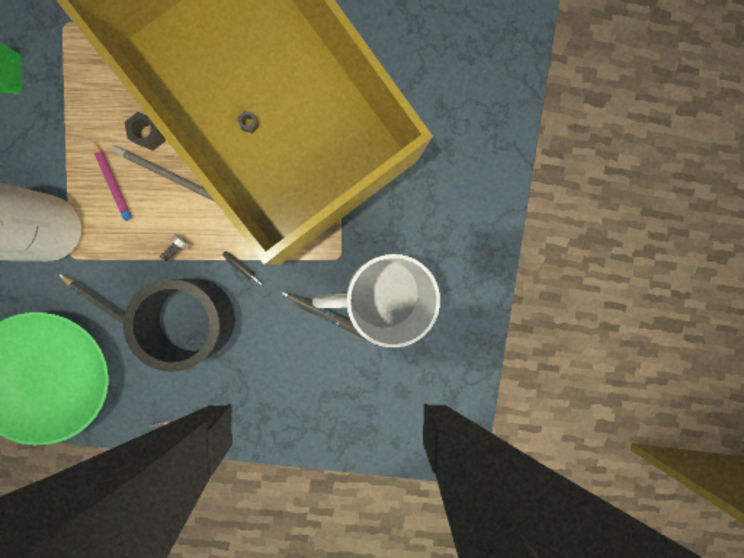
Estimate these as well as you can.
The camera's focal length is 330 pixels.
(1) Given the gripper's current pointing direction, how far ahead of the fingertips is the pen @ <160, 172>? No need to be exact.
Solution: About 28 centimetres along the axis.
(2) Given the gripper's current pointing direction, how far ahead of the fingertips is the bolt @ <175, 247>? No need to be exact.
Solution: About 27 centimetres along the axis.
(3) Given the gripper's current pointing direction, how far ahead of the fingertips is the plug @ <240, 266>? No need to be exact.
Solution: About 28 centimetres along the axis.
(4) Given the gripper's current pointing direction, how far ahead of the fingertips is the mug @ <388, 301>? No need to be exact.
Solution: About 28 centimetres along the axis.
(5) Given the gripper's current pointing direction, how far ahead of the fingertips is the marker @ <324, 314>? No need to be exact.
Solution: About 27 centimetres along the axis.
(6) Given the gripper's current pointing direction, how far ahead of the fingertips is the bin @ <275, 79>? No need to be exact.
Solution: About 29 centimetres along the axis.
